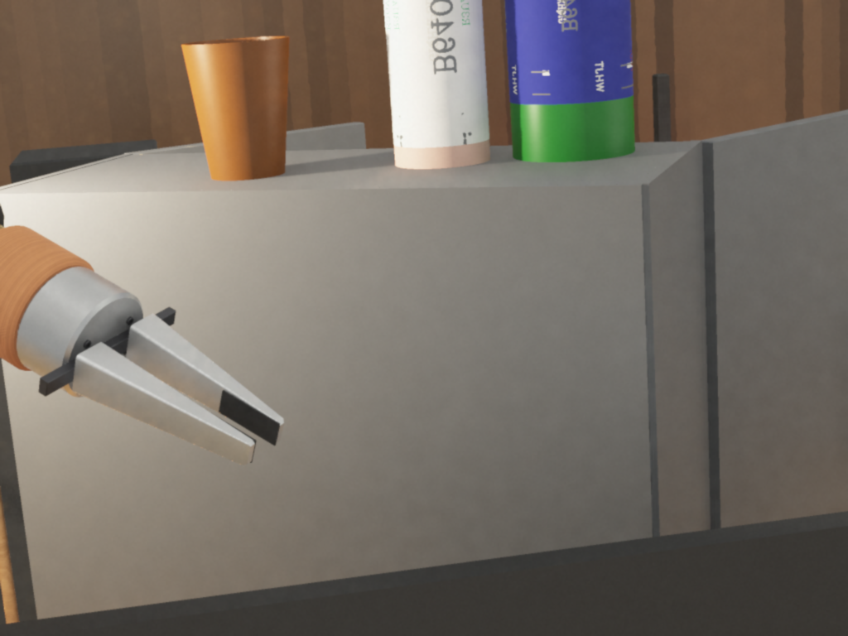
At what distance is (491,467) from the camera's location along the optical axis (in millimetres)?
973

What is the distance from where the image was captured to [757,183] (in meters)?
1.117

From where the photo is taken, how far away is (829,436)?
4.054 ft

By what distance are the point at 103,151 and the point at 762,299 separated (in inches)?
71.34

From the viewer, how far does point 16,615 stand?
128.9 cm

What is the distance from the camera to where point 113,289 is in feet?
2.626

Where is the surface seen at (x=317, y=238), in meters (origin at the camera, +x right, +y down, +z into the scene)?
(-0.071, -0.053, 0.975)

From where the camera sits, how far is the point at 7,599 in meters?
1.281

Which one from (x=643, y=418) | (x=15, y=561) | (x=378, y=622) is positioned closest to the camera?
(x=378, y=622)

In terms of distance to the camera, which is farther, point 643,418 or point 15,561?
point 15,561

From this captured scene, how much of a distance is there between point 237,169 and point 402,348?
18.1 cm

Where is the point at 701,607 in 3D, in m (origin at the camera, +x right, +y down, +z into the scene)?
(0.150, 0.157, 0.791)

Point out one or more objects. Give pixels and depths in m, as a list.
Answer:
- cup (241,104): 1.016 m

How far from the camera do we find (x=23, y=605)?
5.909 feet

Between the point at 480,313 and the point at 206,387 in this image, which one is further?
the point at 480,313

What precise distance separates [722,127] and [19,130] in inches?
69.48

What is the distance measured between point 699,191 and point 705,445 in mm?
196

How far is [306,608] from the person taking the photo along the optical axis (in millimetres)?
751
